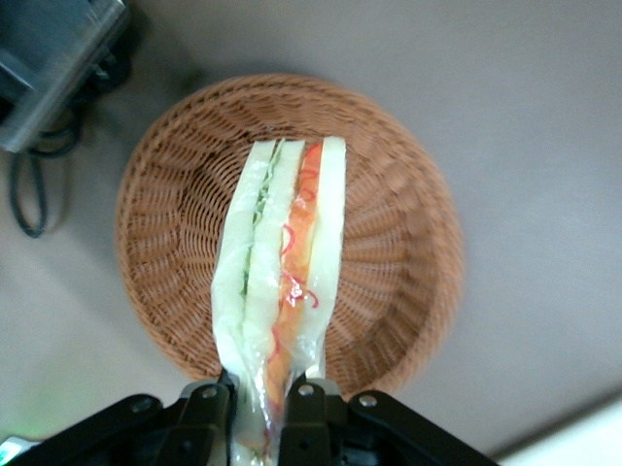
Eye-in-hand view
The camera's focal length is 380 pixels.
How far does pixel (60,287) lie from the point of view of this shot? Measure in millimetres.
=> Roughly 435 millimetres.
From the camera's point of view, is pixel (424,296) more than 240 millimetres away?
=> Yes
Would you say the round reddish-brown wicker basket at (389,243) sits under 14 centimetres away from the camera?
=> No
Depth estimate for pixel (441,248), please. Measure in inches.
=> 10.7 inches or so.
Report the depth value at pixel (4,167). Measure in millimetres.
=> 402 millimetres, roughly.
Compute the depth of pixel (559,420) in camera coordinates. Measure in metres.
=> Looks like 0.351 metres.
